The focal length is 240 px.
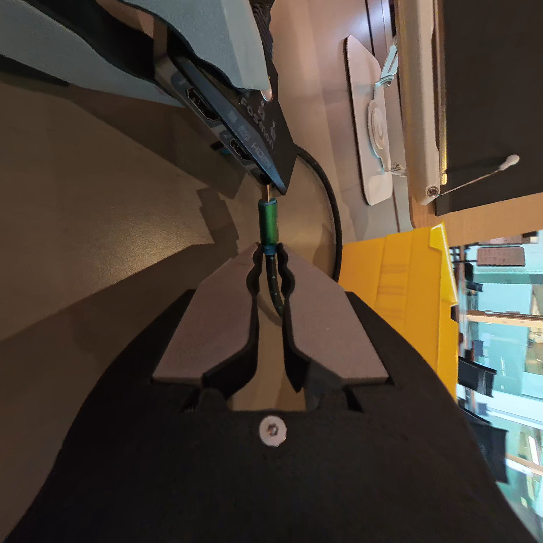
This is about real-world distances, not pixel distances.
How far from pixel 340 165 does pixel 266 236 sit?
20.9 centimetres

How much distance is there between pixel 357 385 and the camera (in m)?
0.064

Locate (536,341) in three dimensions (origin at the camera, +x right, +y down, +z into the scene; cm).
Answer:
(529.6, 139.5, 479.8)

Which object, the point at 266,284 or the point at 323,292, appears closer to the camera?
the point at 323,292

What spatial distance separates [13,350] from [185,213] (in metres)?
0.090

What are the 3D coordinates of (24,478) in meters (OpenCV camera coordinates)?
(-0.090, 0.075, 0.087)

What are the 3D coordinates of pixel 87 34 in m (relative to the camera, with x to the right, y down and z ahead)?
(-0.055, -0.071, 0.070)

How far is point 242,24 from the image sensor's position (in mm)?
73

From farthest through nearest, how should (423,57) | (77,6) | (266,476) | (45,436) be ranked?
1. (423,57)
2. (45,436)
3. (77,6)
4. (266,476)

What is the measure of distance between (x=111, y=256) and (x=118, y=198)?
27 mm

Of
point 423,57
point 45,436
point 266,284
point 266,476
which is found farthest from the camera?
point 423,57

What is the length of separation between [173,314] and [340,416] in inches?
2.39

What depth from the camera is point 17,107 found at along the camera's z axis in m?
0.085

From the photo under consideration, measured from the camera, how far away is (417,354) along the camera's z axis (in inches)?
2.81

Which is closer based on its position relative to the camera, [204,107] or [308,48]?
[204,107]

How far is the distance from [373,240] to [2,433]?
288 millimetres

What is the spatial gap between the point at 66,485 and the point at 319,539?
1.86 inches

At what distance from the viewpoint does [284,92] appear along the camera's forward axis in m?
0.207

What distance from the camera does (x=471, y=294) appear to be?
4691mm

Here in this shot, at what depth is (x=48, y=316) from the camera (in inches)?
3.62

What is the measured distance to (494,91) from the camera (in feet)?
0.790

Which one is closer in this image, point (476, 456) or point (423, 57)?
point (476, 456)

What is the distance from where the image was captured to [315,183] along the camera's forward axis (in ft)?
0.818
